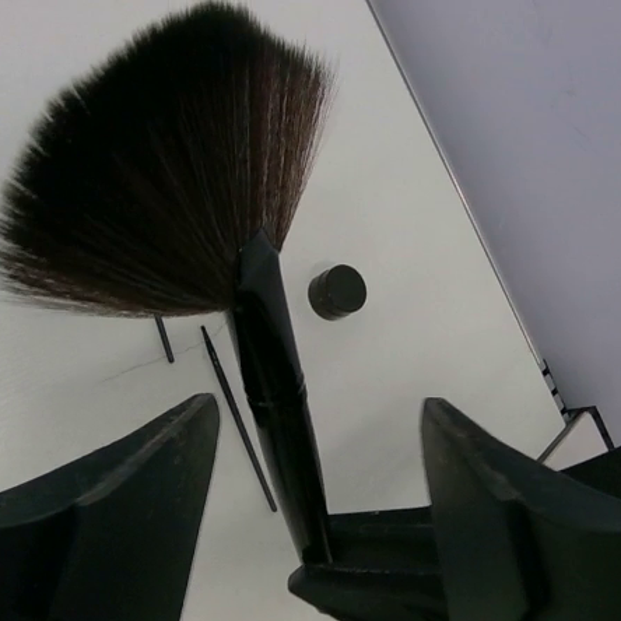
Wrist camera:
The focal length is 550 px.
**Question:** If objects were handed over in order from the top of the image to the bottom, which of the thin black pencil @ column 238, row 420 or the black fan brush @ column 164, row 168 would be handed over last?
**Answer:** the thin black pencil

**Question:** If each object's y is its pixel distance from the top edge of the image, which is farther from zero, the thin black pencil @ column 238, row 420 or the black fan brush @ column 164, row 168?
**Answer:** the thin black pencil

**Question:** If the black fan brush @ column 164, row 168 were put where the thin black pencil @ column 238, row 420 is and the thin black pencil @ column 238, row 420 where the black fan brush @ column 164, row 168 is, would the thin black pencil @ column 238, row 420 be moving away from the camera?
**Answer:** no

**Question:** If I flick the black fan brush @ column 164, row 168 sideways toward whichever left-or-right border of the image is farthest, does it go left or right?
**Answer:** right

